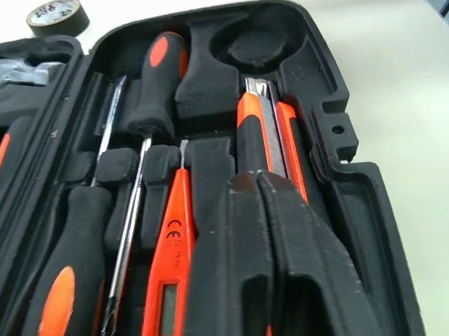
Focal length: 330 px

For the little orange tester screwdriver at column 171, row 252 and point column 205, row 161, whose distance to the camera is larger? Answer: point column 205, row 161
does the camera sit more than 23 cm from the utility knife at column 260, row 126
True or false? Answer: false
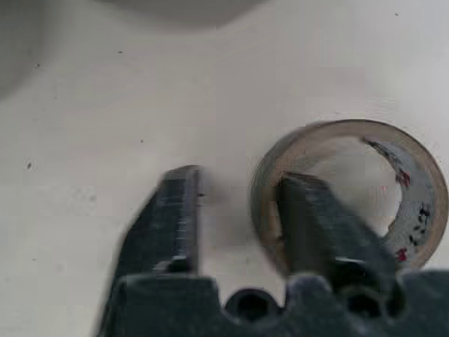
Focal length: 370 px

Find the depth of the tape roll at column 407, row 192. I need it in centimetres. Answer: 12.2 cm
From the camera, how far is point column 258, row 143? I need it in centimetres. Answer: 11.3 cm
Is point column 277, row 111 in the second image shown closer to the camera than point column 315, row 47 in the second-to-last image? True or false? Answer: true
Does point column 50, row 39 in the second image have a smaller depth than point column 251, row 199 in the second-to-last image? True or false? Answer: false
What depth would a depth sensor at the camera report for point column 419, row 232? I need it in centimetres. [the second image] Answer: 11.6 cm
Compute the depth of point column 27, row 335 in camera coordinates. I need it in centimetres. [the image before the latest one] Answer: 10.8 cm
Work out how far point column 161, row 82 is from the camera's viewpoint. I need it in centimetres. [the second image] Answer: 10.8 cm
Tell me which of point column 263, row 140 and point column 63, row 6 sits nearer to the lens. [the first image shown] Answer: point column 263, row 140
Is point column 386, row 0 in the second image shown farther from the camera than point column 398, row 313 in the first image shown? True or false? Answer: true
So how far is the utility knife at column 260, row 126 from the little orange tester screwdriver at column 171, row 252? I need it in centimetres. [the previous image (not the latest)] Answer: 6.2 cm
